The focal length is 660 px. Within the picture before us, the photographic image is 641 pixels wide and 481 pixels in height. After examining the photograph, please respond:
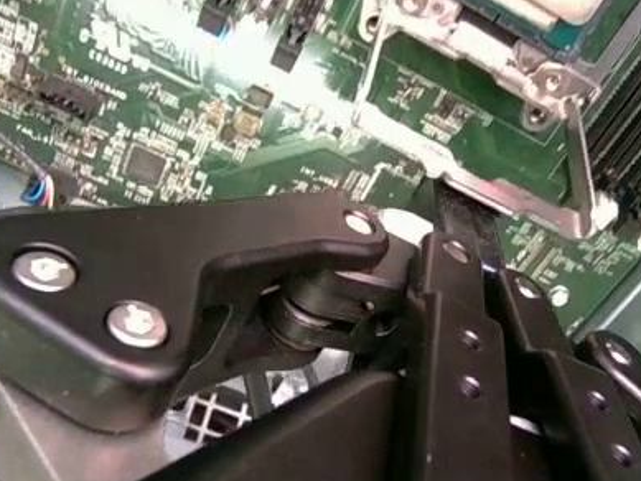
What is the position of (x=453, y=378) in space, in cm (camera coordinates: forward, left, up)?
(8.1, -1.7, -1.7)

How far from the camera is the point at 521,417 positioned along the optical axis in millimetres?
97

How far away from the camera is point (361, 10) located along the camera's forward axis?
0.600ft

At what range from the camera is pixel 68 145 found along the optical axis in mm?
216

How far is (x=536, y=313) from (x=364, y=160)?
0.341ft

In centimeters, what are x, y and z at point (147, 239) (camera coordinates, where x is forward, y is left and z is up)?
(8.6, 2.2, 0.0)

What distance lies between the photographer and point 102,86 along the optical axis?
205 millimetres

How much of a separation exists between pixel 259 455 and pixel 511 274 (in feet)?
0.24

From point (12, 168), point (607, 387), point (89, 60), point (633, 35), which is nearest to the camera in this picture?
point (607, 387)

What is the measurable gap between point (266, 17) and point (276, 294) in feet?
0.31

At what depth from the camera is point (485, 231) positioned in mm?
142

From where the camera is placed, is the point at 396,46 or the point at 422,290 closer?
the point at 422,290

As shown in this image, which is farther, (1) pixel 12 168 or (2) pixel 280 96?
(1) pixel 12 168

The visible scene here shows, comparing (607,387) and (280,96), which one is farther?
(280,96)

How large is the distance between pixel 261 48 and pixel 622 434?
13.2 cm

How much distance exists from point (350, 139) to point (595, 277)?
10.0 centimetres

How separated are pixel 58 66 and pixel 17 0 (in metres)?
0.02

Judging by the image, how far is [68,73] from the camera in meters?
0.20

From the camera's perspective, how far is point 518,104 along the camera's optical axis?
7.62 inches

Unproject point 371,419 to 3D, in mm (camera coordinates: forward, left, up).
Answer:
(79, -6, -22)

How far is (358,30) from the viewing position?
0.614ft

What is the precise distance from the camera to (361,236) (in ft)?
0.36

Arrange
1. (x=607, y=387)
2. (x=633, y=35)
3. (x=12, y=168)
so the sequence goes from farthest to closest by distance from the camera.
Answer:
(x=12, y=168) > (x=633, y=35) > (x=607, y=387)
